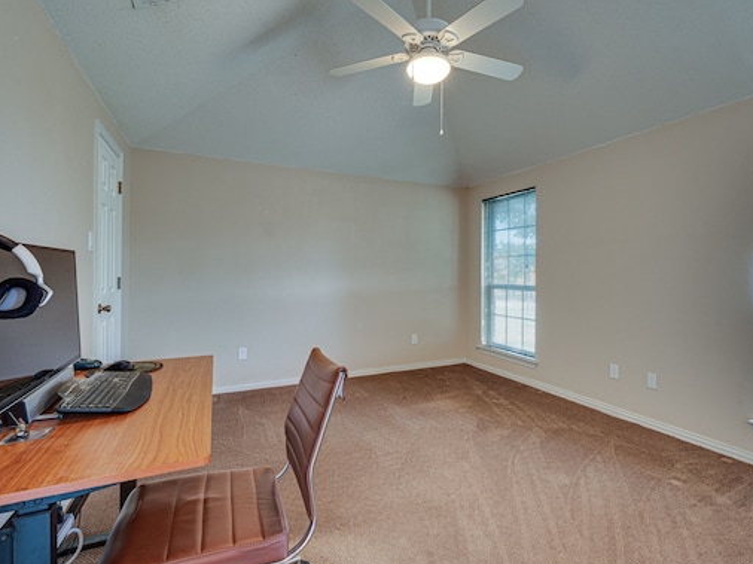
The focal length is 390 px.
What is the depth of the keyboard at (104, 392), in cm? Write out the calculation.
Edge pixels: (61, 394), (151, 393)
True size ≈ 30.3 cm
Size in pixels = √((151 − 61)² + (394 − 393)²) = 90 px
Distance from the camera = focal length × true size ÷ size in pixels = 390 × 30.3 ÷ 90 = 131.3 cm
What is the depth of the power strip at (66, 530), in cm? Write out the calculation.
Edge pixels: (69, 513), (58, 548)
True size ≈ 14.3 cm
Size in pixels = √((69 − 58)² + (548 − 513)²) = 37 px
Distance from the camera = focal length × true size ÷ size in pixels = 390 × 14.3 ÷ 37 = 150.7 cm
